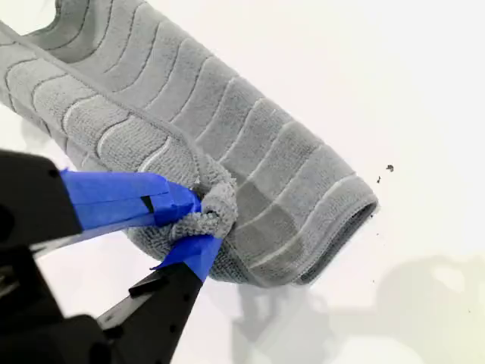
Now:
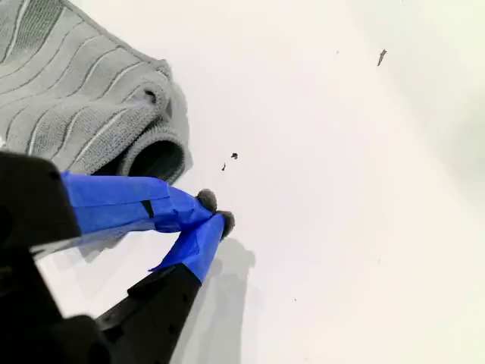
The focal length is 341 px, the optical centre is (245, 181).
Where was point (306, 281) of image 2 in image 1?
[471, 291]
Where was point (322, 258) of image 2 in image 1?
out of view
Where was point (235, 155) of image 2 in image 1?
[390, 167]
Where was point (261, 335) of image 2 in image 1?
[430, 329]
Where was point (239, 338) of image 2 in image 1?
[410, 329]
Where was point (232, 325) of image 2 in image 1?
[402, 319]
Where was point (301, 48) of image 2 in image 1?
[463, 47]
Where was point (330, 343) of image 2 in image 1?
out of view
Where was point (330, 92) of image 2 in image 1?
out of view
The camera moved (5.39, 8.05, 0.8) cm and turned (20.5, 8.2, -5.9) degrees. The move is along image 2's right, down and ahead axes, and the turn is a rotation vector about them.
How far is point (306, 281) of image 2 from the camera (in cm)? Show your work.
In image 1: (471, 291)
Lens distortion: small
Corrected for the turn = (471, 291) rotated by (-20.5, -8.2, 5.9) degrees = (425, 458)
Parallax in y = 458 - 281 = 177 px
Pixels from centre = 458 - 181 = 277 px
Depth = (focal length × move down - pixels from centre × move ahead) / parallax = (341 × 8.05 - 277 × 0.8) / 177 = (2745.05 - 221.6) / 177 = 2523.45 / 177 = 14.3 cm
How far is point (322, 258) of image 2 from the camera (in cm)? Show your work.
In image 1: out of view, so can't triangulate
Depth by eye ≈ 14.4 cm
